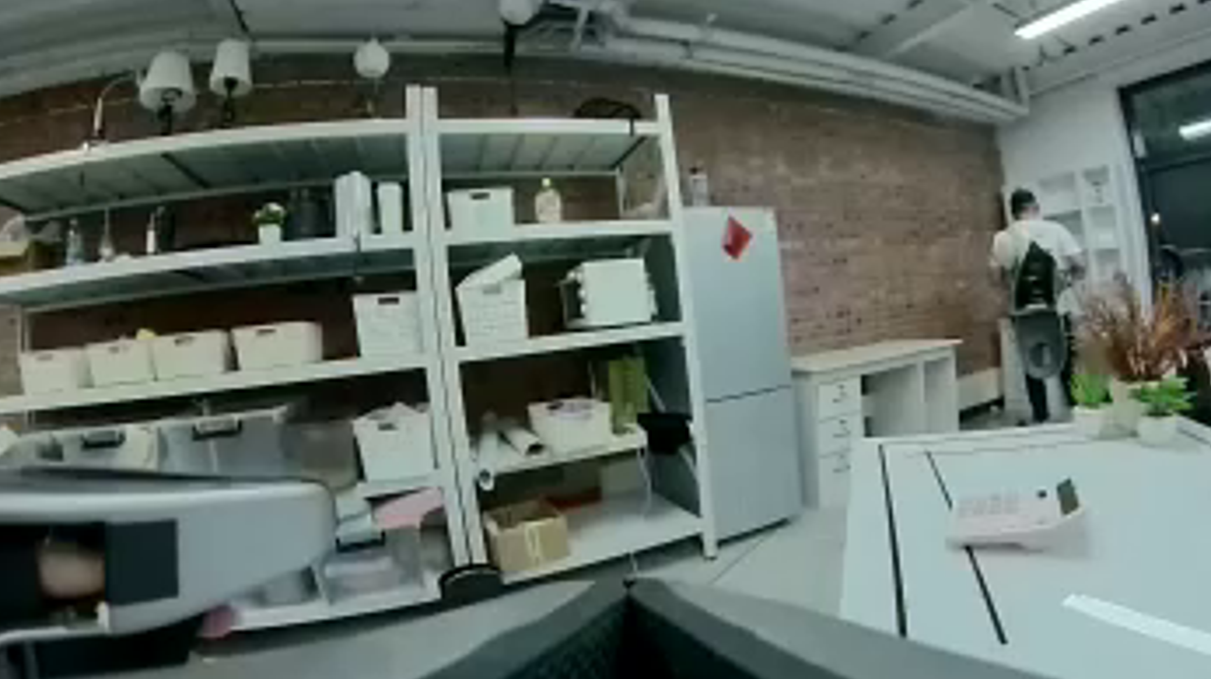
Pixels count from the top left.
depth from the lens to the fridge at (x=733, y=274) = 226.1 centimeters.
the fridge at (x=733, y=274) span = 145.4 centimeters.
